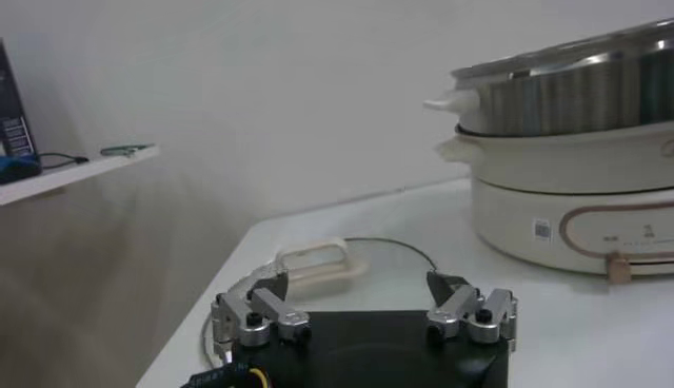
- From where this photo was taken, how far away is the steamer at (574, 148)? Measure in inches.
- 12 inches
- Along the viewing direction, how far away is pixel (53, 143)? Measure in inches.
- 30 inches
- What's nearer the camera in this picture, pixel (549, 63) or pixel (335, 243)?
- Pixel (549, 63)
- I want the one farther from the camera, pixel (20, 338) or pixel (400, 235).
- Pixel (20, 338)
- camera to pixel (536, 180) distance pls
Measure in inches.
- 13 inches
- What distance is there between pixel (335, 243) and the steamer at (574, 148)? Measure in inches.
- 10 inches
